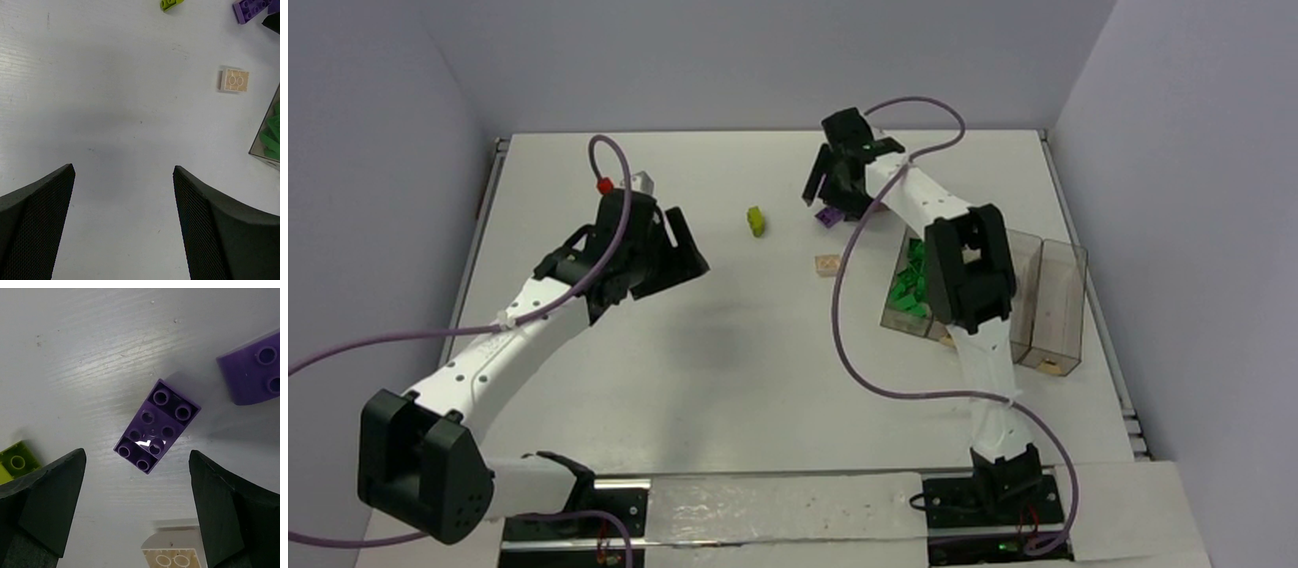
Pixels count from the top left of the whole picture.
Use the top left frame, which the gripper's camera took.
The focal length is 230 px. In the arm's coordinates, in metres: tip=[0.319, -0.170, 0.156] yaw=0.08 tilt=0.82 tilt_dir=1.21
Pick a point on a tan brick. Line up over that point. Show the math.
Tan brick: pixel (234, 80)
Where the gripper would land: (78, 138)
Gap right in the image: about 0.227 m
Gap up in the image: about 0.080 m
Image right, in the arm's axes = (cos(yaw), sin(yaw)) = (cos(0.08), sin(0.08)) = (0.997, 0.080)
Image up, in the arm's axes = (-sin(yaw), cos(yaw)) = (-0.080, 0.997)
Move = gap right * image right + gap up * image up = 0.227 * (0.997, 0.080) + 0.080 * (-0.080, 0.997) = (0.220, 0.098) m
New position = tip + move = (0.319, -0.170) + (0.220, 0.098) = (0.539, -0.072) m
Length of the move = sqrt(0.220^2 + 0.098^2) = 0.241 m
Lined up already (within 0.02 m)? 0.241 >= 0.02, so no
